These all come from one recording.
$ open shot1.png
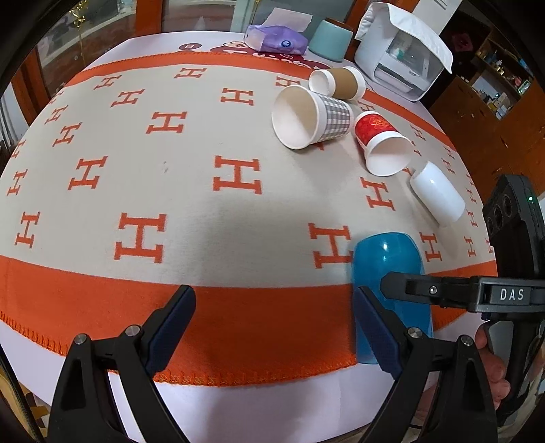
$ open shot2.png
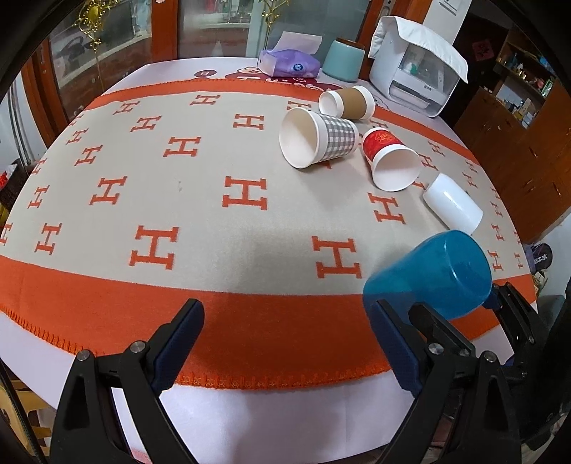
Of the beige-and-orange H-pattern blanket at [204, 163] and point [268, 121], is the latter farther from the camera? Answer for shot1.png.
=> yes
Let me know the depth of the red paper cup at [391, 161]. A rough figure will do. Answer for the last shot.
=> 0.25 m
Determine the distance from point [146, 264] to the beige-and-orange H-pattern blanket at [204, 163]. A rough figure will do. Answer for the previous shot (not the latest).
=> 0.11 m
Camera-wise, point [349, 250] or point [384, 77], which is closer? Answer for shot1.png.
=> point [349, 250]
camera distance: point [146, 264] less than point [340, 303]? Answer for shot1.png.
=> yes
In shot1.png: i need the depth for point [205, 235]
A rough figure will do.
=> 0.16 m
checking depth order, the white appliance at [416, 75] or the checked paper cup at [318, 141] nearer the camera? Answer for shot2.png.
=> the checked paper cup
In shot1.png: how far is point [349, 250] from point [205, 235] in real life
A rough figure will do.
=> 0.13 m
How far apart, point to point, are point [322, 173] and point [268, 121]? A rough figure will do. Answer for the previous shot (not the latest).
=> 0.10 m
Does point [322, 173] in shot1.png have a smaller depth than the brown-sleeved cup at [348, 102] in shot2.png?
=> yes
